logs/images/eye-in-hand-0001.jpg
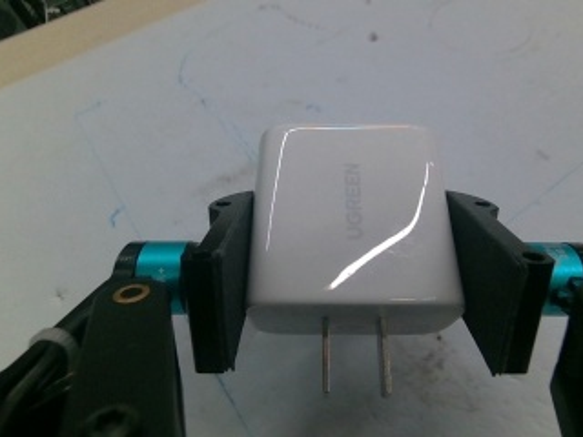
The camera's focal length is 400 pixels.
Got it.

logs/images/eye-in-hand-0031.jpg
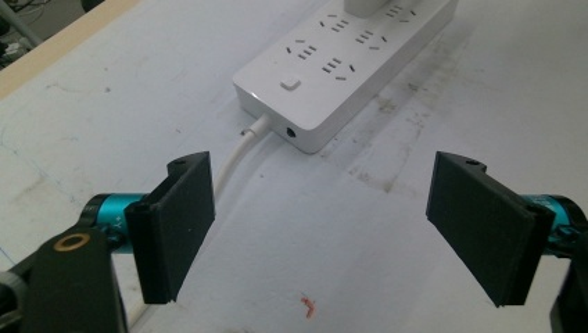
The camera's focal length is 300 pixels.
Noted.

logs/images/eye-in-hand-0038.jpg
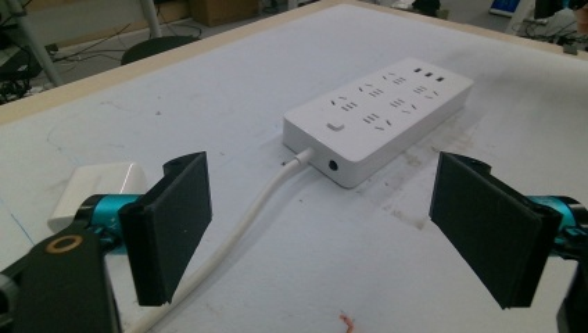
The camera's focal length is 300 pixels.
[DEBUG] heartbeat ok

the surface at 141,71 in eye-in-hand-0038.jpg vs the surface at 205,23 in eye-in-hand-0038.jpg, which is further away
the surface at 205,23 in eye-in-hand-0038.jpg
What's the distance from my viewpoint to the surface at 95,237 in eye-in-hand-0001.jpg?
15cm
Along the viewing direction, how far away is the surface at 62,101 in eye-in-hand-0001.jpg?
20cm
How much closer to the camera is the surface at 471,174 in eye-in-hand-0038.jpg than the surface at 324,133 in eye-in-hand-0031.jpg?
13cm
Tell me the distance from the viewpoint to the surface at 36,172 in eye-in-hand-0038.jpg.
25cm
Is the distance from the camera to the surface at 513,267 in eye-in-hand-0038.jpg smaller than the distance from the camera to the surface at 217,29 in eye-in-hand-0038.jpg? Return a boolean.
true
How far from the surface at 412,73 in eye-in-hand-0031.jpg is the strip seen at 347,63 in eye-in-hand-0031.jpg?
7cm
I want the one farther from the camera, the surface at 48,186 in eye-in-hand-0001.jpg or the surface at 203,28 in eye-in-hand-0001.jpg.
the surface at 203,28 in eye-in-hand-0001.jpg
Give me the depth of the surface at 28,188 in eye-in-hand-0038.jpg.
24cm
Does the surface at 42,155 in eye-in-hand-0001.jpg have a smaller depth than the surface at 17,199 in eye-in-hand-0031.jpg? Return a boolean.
true
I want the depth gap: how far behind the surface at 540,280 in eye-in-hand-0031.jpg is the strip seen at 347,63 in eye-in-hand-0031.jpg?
6cm
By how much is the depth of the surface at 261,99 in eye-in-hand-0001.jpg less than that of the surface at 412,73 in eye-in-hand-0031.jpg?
7cm
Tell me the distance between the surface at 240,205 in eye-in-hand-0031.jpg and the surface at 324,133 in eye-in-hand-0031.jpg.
8cm
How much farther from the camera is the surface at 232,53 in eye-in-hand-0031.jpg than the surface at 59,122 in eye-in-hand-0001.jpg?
11cm
